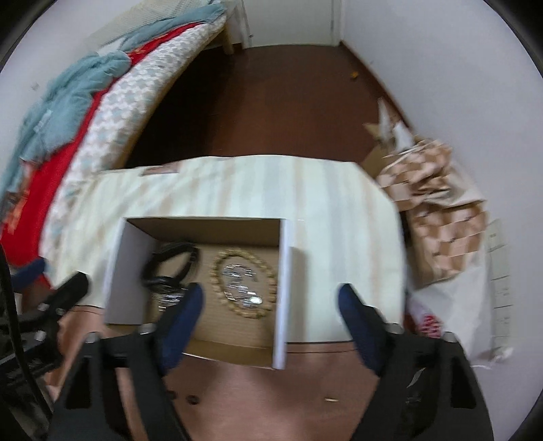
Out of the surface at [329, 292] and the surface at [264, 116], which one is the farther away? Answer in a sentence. Comparing the surface at [329, 292] with the surface at [264, 116], the object at greater depth is the surface at [264, 116].
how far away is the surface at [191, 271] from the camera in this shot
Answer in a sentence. Judging by eye, the surface at [191, 271] is 22.2 centimetres from the camera.
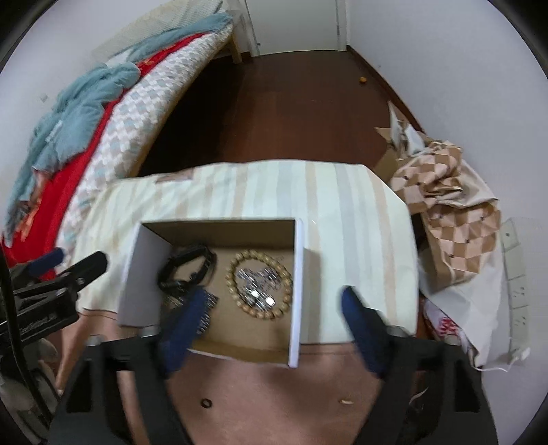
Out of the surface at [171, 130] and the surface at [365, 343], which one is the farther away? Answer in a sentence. Comparing the surface at [171, 130] with the surface at [365, 343], the object at greater depth is the surface at [171, 130].
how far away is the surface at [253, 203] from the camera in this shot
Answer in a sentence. Judging by eye, the surface at [253, 203] is 26.5 centimetres from the camera.
